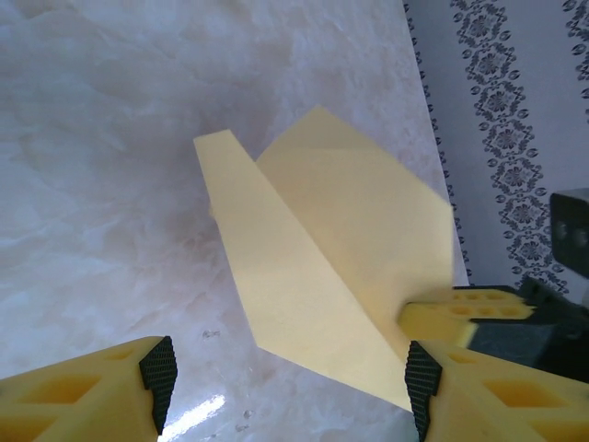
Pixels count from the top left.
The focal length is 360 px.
the point at (76,44) camera distance: 9.1 in.
camera depth of the plane at (322,267): 6.8 in.
dist the point at (367,170) to the point at (240,53): 7.7 in.
distance the plane at (322,267) to the point at (35,268): 6.3 in.
camera distance the point at (240,53) minus the point at (432,310): 5.2 in.
the point at (376,129) vs the point at (35,268) nearer camera: The point at (35,268).
the point at (367,170) depth from viewpoint: 7.7 in.
